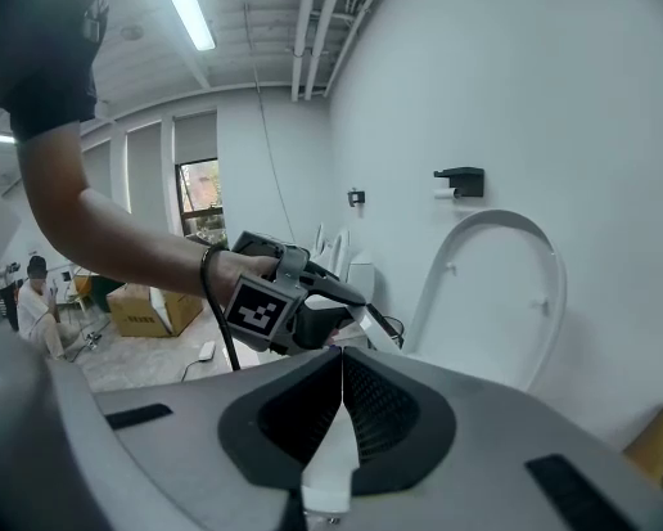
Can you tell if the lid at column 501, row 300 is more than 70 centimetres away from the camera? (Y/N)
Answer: N
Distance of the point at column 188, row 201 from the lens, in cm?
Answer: The camera is 266.6 centimetres from the point at column 188, row 201.
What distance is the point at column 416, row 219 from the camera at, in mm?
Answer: I'd estimate 981 millimetres.
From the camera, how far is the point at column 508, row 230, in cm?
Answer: It's roughly 34.7 centimetres from the lens.
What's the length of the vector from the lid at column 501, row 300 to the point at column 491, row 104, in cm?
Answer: Roughly 64.0 centimetres in a straight line.
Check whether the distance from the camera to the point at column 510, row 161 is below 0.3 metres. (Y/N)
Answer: N
